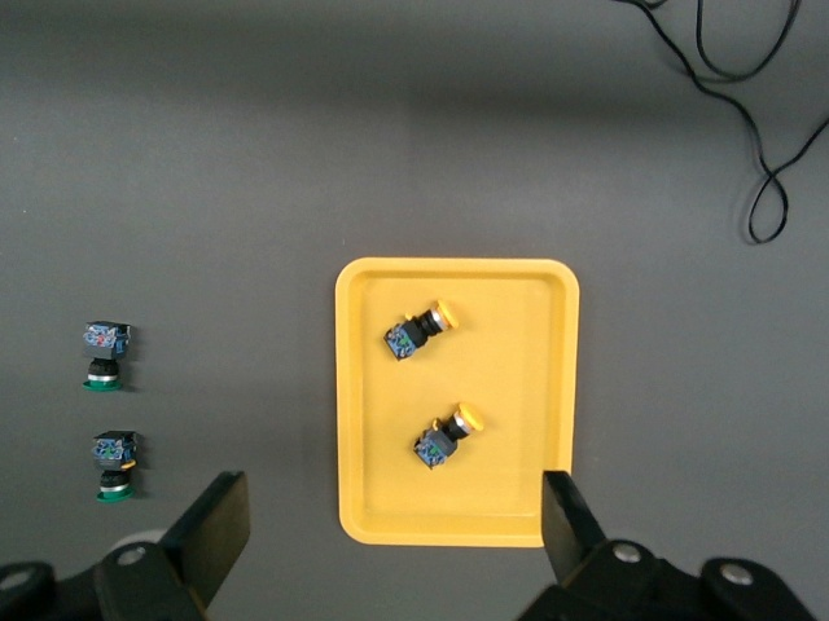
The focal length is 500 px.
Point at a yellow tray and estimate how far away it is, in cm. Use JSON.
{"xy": [508, 361], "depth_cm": 58.1}
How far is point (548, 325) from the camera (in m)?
0.574
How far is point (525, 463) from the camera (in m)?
0.594
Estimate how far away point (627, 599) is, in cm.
9.1
